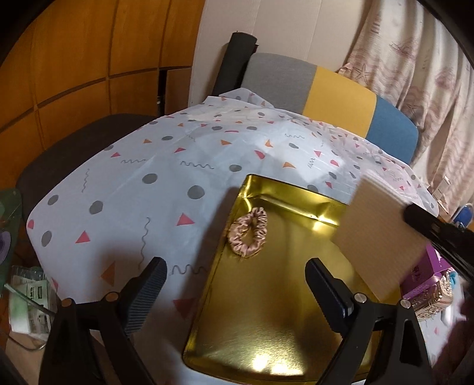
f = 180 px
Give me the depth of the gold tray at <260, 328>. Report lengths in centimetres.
About 17.5 centimetres
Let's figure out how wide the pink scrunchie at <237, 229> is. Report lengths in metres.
About 0.064 metres
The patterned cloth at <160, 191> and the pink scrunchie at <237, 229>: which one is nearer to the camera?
The pink scrunchie
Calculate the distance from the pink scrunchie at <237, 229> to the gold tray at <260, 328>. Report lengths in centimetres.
About 13.6 centimetres
